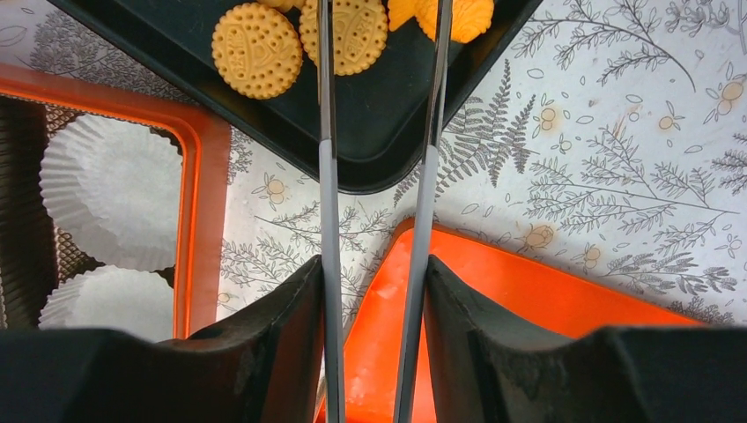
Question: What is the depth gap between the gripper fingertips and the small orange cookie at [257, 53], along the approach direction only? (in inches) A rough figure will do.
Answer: 5

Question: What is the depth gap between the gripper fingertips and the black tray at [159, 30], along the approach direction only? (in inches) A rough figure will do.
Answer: 5

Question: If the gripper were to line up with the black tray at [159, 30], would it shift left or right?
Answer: left

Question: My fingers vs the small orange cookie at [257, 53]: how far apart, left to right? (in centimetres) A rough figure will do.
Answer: 6 left

